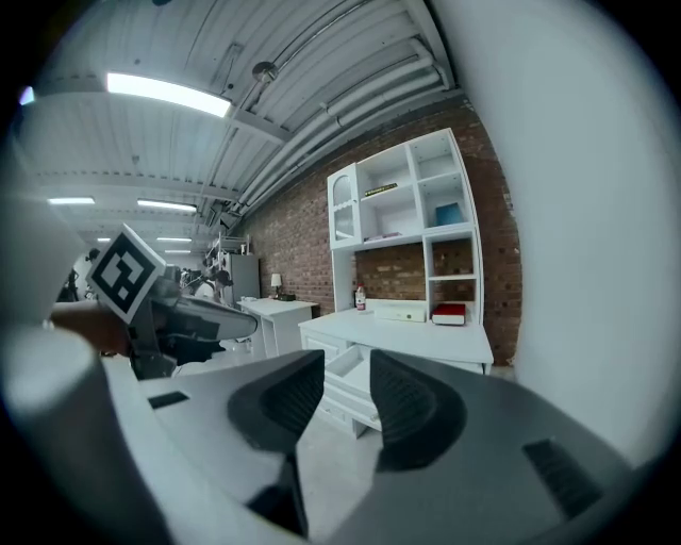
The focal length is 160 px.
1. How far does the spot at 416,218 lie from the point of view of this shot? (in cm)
109.1 cm.
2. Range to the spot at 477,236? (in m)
0.676 m.
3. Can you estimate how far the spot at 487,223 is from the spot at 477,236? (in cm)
36.3 cm.
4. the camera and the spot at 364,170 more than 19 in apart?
Yes.
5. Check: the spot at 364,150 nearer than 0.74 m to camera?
No.
